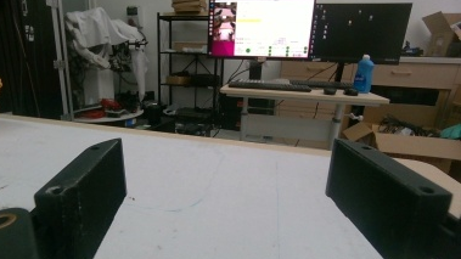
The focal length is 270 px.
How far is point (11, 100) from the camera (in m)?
1.403
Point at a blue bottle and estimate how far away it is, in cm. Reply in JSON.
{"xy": [365, 66], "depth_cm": 132.1}
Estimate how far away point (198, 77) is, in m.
3.000
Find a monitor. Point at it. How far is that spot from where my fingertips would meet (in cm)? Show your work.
Where the fingertips would meet: pixel (223, 153), depth: about 11.2 cm
Monitor: pixel (259, 23), depth: about 151.7 cm
Forward = object depth - fingertip depth = 151.7 - 11.2 = 140.5 cm
Right of the fingertips: about 31.8 cm
Down from the fingertips: about -66.4 cm
Straight-line distance = sqrt(forward^2 + right^2 + down^2) = sqrt(140.5^2 + 31.8^2 + (-66.4)^2) = 158.6 cm
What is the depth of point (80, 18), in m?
2.566
